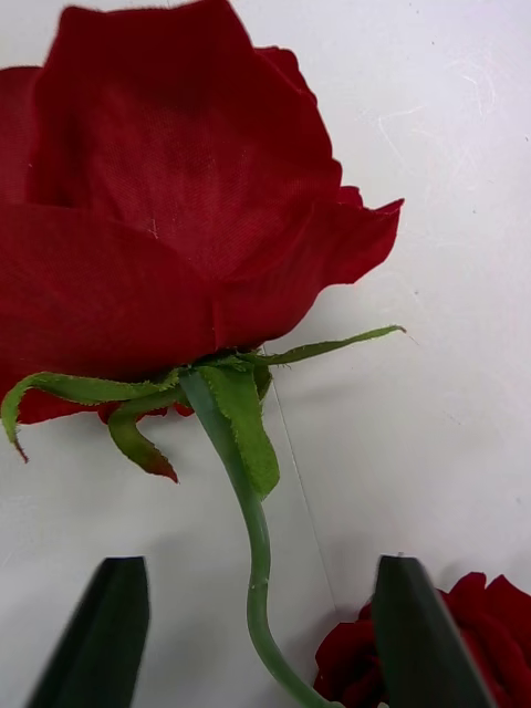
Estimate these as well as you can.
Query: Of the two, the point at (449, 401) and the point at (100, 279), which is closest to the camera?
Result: the point at (100, 279)
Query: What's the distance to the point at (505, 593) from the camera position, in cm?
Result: 14.3 cm
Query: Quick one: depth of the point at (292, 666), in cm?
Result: 14.7 cm
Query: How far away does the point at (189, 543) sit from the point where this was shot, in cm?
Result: 13.4 cm
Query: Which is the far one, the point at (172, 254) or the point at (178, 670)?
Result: the point at (178, 670)
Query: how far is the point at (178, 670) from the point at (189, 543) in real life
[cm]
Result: 3.9 cm
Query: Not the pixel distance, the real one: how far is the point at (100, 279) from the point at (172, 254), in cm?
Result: 1.2 cm
